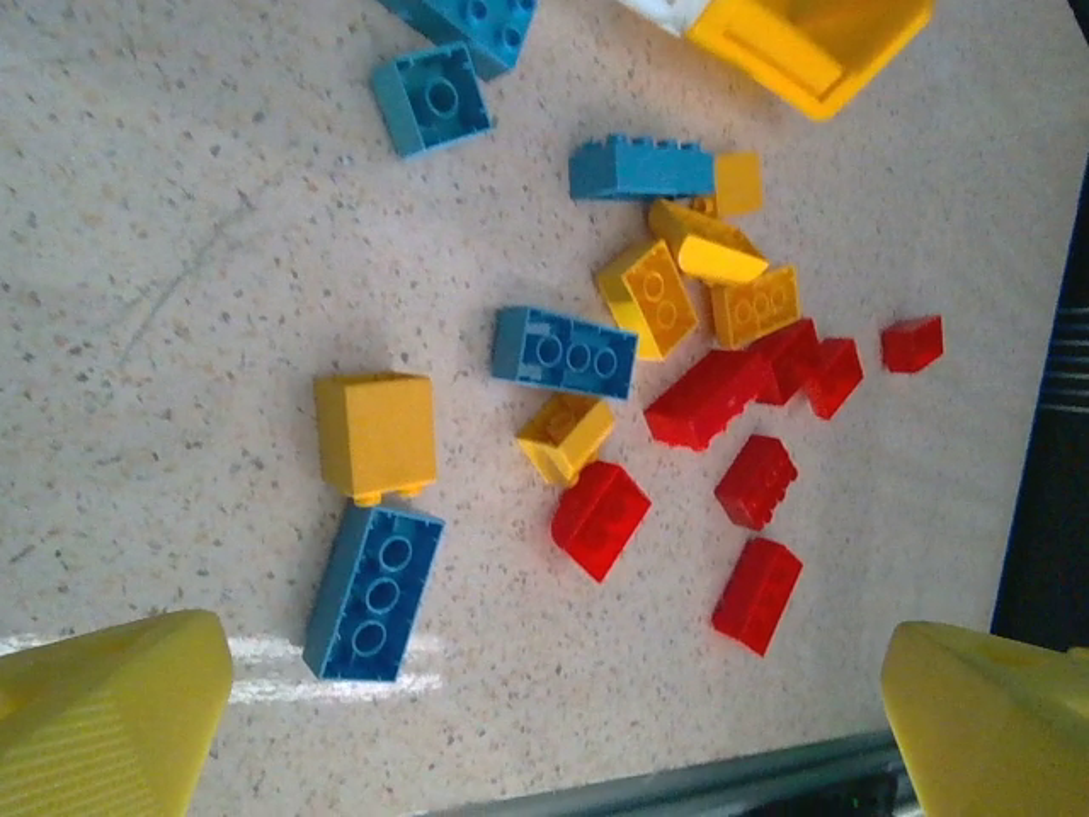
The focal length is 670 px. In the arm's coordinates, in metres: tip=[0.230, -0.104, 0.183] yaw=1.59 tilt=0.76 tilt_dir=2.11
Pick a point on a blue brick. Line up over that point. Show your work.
Blue brick: pixel (383, 545)
Going straight down, the gripper lands at: (238, 459)
Error right in the image ≈ 0.042 m
Error up in the image ≈ -0.034 m
Image right, in the arm's axes = (cos(yaw), sin(yaw)) = (cos(1.59), sin(1.59)) = (-0.019, 1.000)
Image up, in the arm's axes = (-sin(yaw), cos(yaw)) = (-1.000, -0.019)
Move = error right * image right + error up * image up = 0.042 * (-0.019, 1.000) + (-0.034) * (-1.000, -0.019) = (0.033, 0.043) m
Goal = tip + move = (0.230, -0.104) + (0.033, 0.043) = (0.263, -0.061) m
Distance to move = sqrt(0.033^2 + 0.043^2) = 0.054 m
Already lined up (within 0.02 m)? 0.054 >= 0.02, so no
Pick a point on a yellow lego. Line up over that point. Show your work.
Yellow lego: pixel (376, 417)
Going straight down, the gripper lands at: (238, 459)
Error right in the image ≈ 0.037 m
Error up in the image ≈ 0.014 m
Image right, in the arm's axes = (cos(yaw), sin(yaw)) = (cos(1.59), sin(1.59)) = (-0.019, 1.000)
Image up, in the arm's axes = (-sin(yaw), cos(yaw)) = (-1.000, -0.019)
Move = error right * image right + error up * image up = 0.037 * (-0.019, 1.000) + 0.014 * (-1.000, -0.019) = (-0.015, 0.037) m
Goal = tip + move = (0.230, -0.104) + (-0.015, 0.037) = (0.215, -0.067) m
Distance to move = sqrt((-0.015)^2 + 0.037^2) = 0.040 m
Already lined up (within 0.02 m)? 0.040 >= 0.02, so no
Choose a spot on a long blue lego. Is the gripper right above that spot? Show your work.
Long blue lego: pixel (621, 169)
Going straight down, the gripper lands at: (238, 459)
Error right in the image ≈ 0.149 m
Error up in the image ≈ 0.110 m
Image right, in the arm's axes = (cos(yaw), sin(yaw)) = (cos(1.59), sin(1.59)) = (-0.019, 1.000)
Image up, in the arm's axes = (-sin(yaw), cos(yaw)) = (-1.000, -0.019)
Move = error right * image right + error up * image up = 0.149 * (-0.019, 1.000) + 0.110 * (-1.000, -0.019) = (-0.113, 0.147) m
Goal = tip + move = (0.230, -0.104) + (-0.113, 0.147) = (0.117, 0.043) m
Distance to move = sqrt((-0.113)^2 + 0.147^2) = 0.185 m
Lined up (within 0.02 m)? 0.185 >= 0.02, so no
